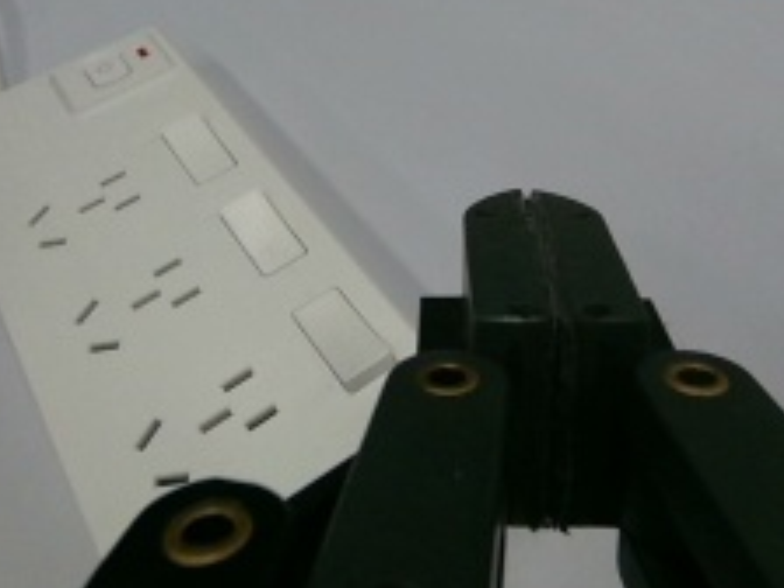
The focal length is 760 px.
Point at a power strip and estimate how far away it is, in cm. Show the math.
Location: (208, 327)
Opposite edges: (19, 345), (318, 217)
Size in pixels = sqrt((318 - 19)^2 + (345 - 217)^2) = 325 px
Real size: about 8.4 cm
Depth = focal length * real size / size in pixels = 760 * 8.4 / 325 = 19.6 cm
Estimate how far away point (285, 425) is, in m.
0.18
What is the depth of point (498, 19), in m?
0.31
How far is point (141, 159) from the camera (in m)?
0.24
